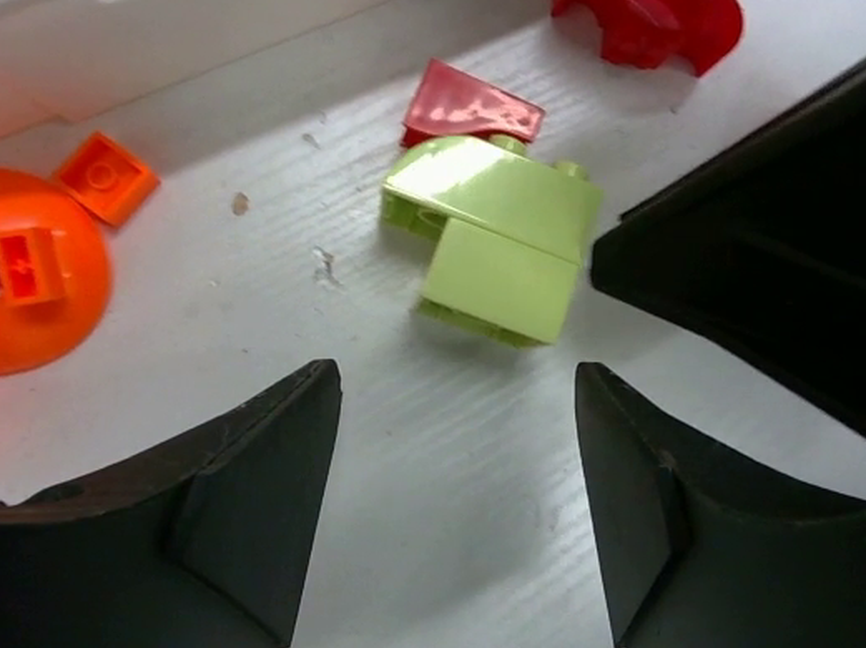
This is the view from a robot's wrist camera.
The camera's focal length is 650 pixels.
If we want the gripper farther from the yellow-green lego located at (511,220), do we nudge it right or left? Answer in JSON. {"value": "left"}
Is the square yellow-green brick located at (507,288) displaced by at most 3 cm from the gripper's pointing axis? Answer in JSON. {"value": true}
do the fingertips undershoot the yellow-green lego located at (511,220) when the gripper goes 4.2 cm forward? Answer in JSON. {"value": false}
